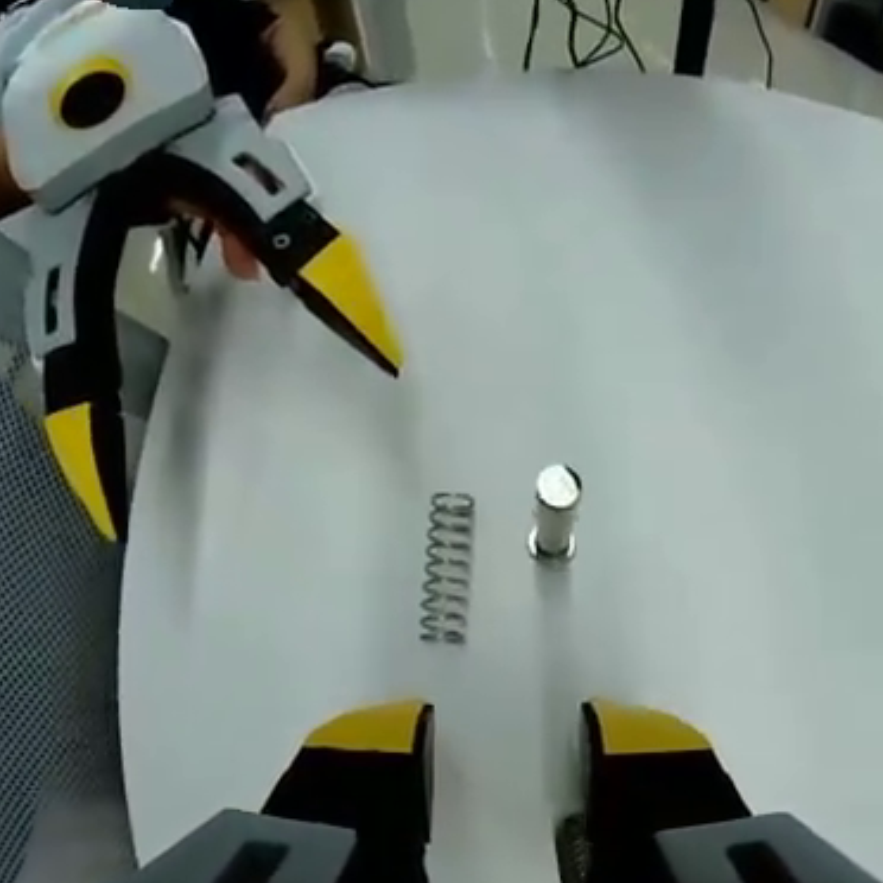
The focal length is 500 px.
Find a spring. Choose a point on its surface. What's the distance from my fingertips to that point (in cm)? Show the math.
Where the fingertips would meet: pixel (504, 716), depth ≈ 12.5 cm
Spring: pixel (452, 509), depth ≈ 18.2 cm
Forward = object depth − fingertip depth = 18.2 − 12.5 = 5.7 cm
Right of the fingertips ≈ -1.8 cm
Down from the fingertips ≈ -5.4 cm
Total distance = √(forward² + right² + down²) = √(5.7² + (-1.8)² + (-5.4)²) = 8.1 cm
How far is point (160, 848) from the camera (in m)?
0.137
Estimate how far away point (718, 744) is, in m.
0.145
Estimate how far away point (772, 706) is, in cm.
14.7
